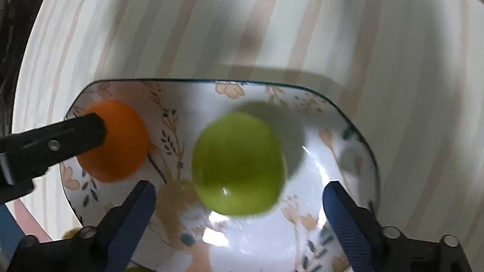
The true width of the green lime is 0.050 m.
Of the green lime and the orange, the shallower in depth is the green lime.
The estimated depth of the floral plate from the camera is 0.149 m.
